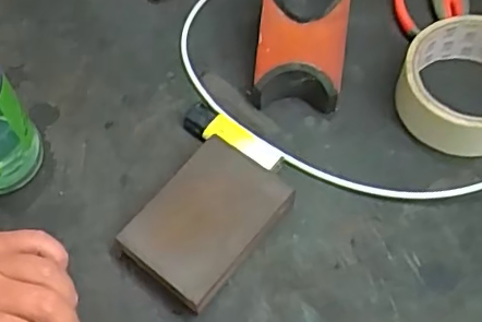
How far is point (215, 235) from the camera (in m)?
0.39
